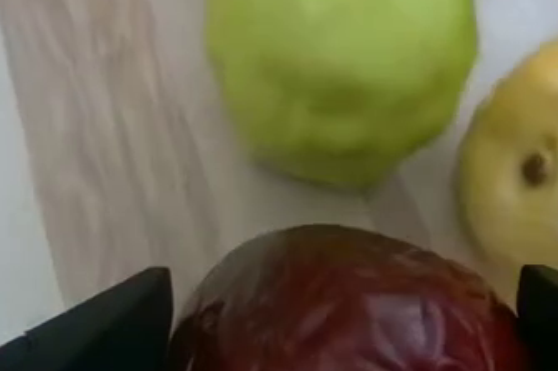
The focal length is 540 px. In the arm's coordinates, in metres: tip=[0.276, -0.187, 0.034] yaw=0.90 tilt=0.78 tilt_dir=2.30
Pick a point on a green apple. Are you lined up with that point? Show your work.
Green apple: at (340, 34)
Where the gripper would land if lowered straight down: (352, 290)
Error right in the image: about -0.004 m
Error up in the image: about 0.053 m
Image right, in the arm's axes = (cos(yaw), sin(yaw)) = (cos(0.90), sin(0.90)) = (0.622, 0.783)
Image up, in the arm's axes = (-sin(yaw), cos(yaw)) = (-0.783, 0.622)
Move = error right * image right + error up * image up = -0.004 * (0.622, 0.783) + 0.053 * (-0.783, 0.622) = (-0.044, 0.030) m
Goal = tip + move = (0.276, -0.187) + (-0.044, 0.030) = (0.232, -0.157) m
Distance to move = sqrt((-0.044)^2 + 0.030^2) = 0.053 m
Lined up (within 0.02 m)? 0.053 >= 0.02, so no
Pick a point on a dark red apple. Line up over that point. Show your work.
Dark red apple: at (348, 366)
Where the gripper would land if lowered straight down: (352, 290)
Error right in the image: about -0.008 m
Error up in the image: about -0.018 m
Image right, in the arm's axes = (cos(yaw), sin(yaw)) = (cos(0.90), sin(0.90)) = (0.622, 0.783)
Image up, in the arm's axes = (-sin(yaw), cos(yaw)) = (-0.783, 0.622)
Move = error right * image right + error up * image up = -0.008 * (0.622, 0.783) + (-0.018) * (-0.783, 0.622) = (0.009, -0.017) m
Goal = tip + move = (0.276, -0.187) + (0.009, -0.017) = (0.285, -0.204) m
Distance to move = sqrt(0.009^2 + (-0.017)^2) = 0.019 m
Lined up before the move (within 0.02 m)? 0.019 < 0.02, so yes
